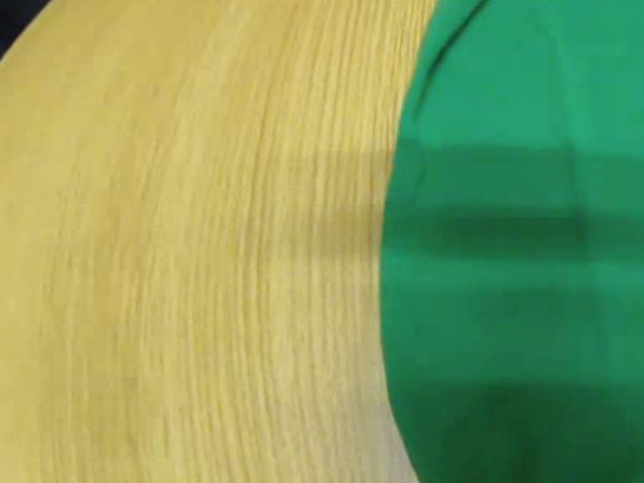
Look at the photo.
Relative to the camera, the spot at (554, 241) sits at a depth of 17.0 centimetres.
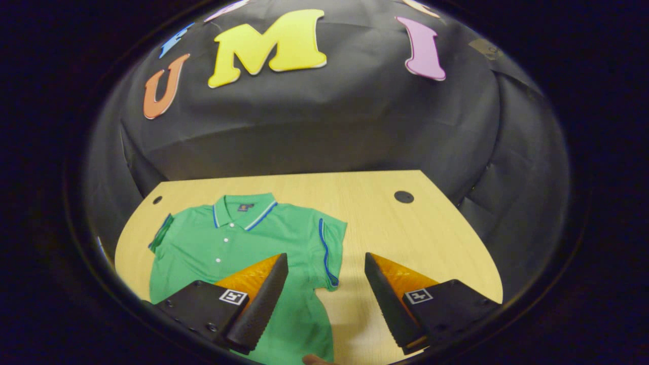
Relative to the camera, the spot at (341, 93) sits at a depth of 34.4 centimetres.
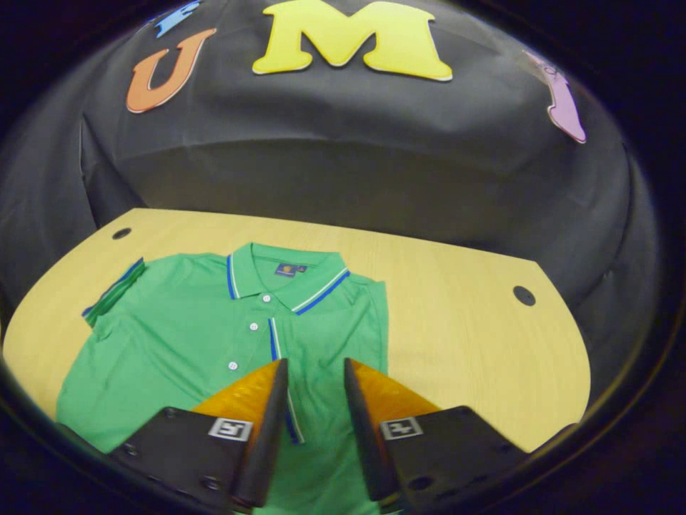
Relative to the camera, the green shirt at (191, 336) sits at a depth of 19.1 centimetres.
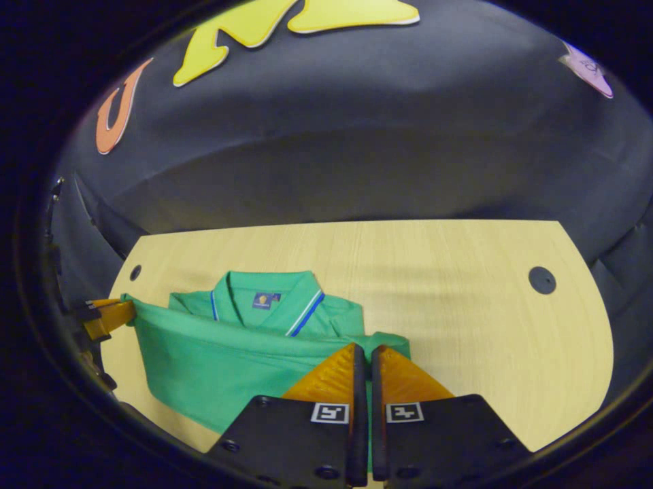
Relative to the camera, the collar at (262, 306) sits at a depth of 28.3 centimetres.
